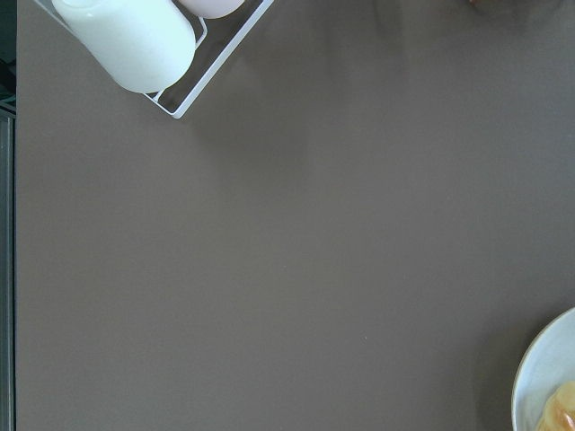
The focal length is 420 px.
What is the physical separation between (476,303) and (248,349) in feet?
0.692

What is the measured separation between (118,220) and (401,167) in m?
0.277

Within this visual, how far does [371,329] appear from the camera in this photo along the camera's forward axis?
0.380 m

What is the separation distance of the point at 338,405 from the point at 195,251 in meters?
0.193

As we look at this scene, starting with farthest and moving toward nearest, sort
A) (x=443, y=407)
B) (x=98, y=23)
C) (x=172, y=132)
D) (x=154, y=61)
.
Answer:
(x=172, y=132) > (x=443, y=407) > (x=154, y=61) > (x=98, y=23)

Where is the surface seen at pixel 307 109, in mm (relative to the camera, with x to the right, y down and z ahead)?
(19, -104, 400)

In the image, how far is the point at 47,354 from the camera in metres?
0.406

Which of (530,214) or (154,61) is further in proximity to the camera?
(530,214)

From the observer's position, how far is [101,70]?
0.422m

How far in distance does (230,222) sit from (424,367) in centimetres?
22.1

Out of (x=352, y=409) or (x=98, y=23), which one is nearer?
(x=98, y=23)

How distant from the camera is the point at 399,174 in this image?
0.387 meters

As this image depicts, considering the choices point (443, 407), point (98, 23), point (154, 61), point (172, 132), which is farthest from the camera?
point (172, 132)

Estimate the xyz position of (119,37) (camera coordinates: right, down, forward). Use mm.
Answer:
(-112, -120, 278)

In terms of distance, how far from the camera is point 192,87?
410 millimetres

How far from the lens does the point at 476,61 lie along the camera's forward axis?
38.8 cm

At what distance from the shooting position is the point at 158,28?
0.291m

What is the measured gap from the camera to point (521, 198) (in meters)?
0.376

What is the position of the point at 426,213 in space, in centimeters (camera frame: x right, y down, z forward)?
(12.7, -0.4, 38.3)

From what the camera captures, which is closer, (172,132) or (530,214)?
(530,214)

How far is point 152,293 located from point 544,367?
1.180ft

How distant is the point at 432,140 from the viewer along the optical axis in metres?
0.387

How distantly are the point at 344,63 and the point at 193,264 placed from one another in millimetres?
241
